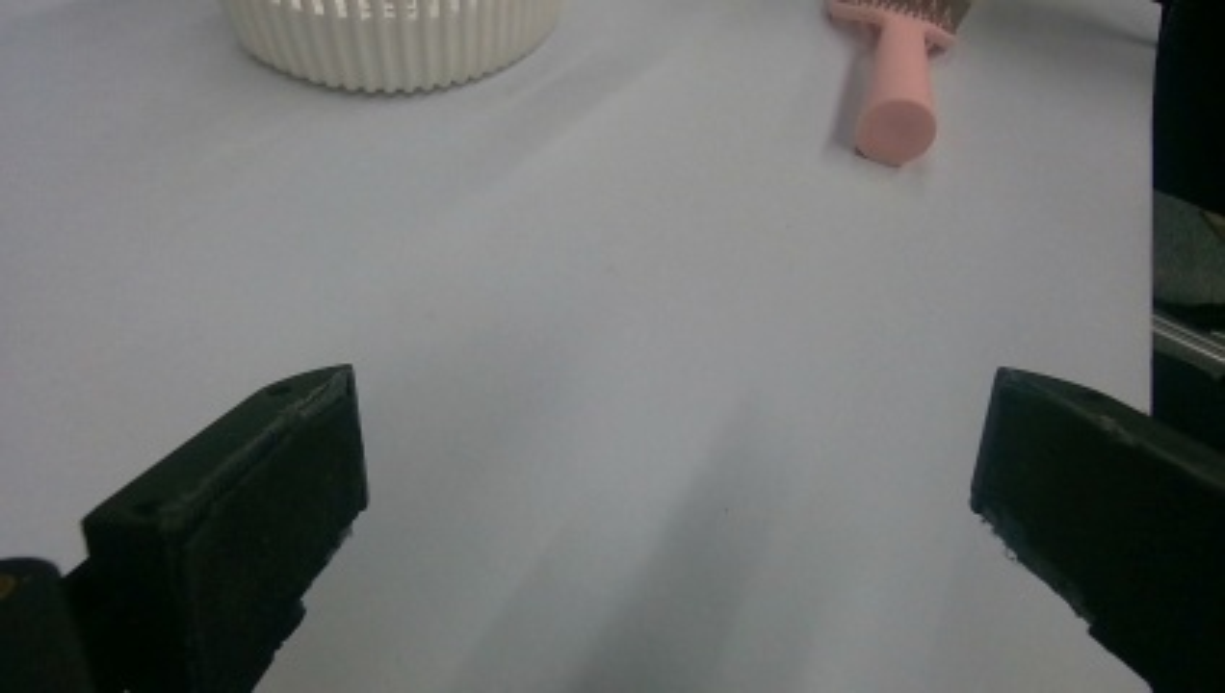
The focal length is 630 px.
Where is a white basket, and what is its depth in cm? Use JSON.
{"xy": [353, 44], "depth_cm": 22.5}
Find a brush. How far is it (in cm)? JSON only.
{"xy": [894, 131], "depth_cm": 26.4}
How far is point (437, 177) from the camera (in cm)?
22.7
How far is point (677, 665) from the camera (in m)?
0.139
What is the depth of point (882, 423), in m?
0.188
